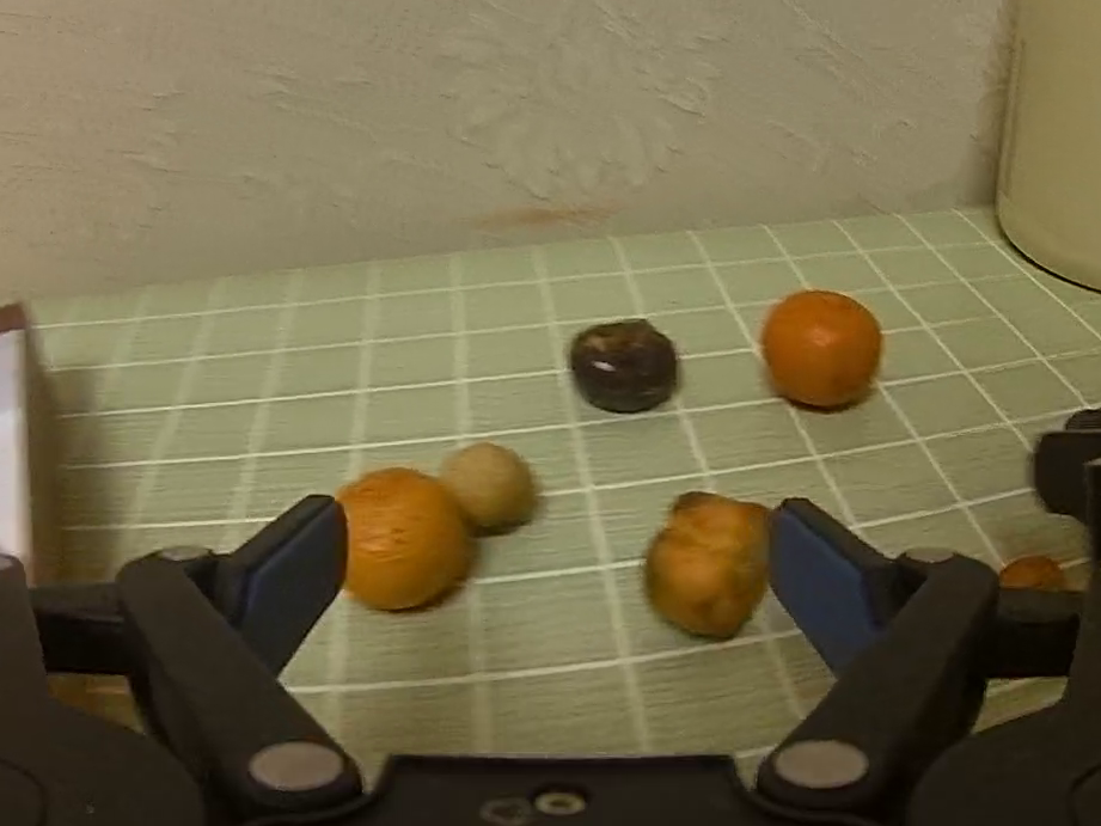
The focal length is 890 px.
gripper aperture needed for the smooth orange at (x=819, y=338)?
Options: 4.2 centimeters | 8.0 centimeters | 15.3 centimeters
4.2 centimeters
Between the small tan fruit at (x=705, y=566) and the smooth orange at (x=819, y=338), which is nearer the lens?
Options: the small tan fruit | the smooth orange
the small tan fruit
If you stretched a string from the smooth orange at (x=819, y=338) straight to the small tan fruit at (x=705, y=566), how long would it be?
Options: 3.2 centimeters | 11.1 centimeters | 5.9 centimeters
11.1 centimeters
